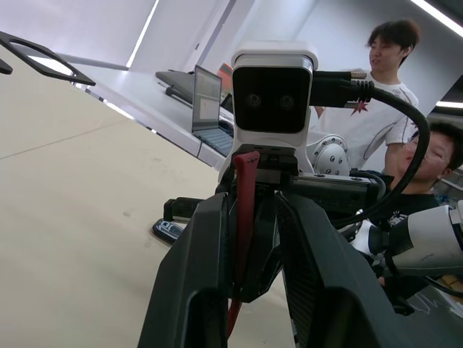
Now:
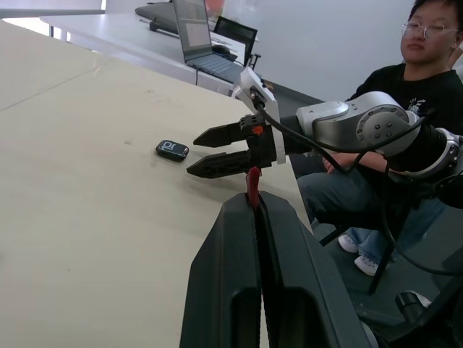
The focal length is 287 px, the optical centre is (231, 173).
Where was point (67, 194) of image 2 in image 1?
[51, 269]
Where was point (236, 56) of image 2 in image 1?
hidden
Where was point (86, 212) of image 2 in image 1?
[66, 295]
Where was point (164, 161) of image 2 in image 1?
[159, 242]
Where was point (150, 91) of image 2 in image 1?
[156, 159]
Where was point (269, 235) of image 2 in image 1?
on the gripper
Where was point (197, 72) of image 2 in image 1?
[201, 144]
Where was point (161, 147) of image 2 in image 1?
[158, 226]
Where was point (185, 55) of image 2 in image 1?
[193, 125]
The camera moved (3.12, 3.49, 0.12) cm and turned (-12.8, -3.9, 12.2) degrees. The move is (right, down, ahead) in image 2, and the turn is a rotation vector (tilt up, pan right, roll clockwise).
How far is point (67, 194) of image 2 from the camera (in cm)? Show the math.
Match in image 1: (51, 269)
Lens distortion: small
Without the rotation = (51, 269) rotated by (12.8, 3.9, -12.2) degrees = (102, 230)
Parallax in y = 230 - 194 = 36 px
Pixels from centre = 230 - 173 = 57 px
Depth = (focal length * move down - pixels from centre * move ahead) / parallax = (287 * 3.49 - 57 * 0.12) / 36 = (1001.63 - 6.84) / 36 = 994.79 / 36 = 27.6 cm
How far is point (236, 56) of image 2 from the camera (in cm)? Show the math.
Match in image 1: hidden, so can't triangulate
Depth ~ 137.5 cm
